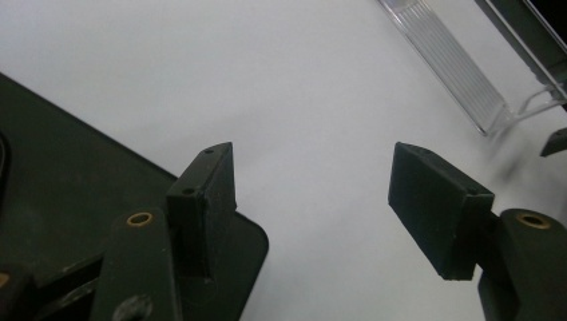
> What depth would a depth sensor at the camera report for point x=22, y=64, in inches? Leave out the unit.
5.5
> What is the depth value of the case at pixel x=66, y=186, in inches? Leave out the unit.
4.8
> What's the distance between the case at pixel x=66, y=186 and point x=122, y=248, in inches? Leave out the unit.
3.3
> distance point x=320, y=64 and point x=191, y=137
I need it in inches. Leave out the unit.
4.9
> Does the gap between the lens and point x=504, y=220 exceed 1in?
Yes.
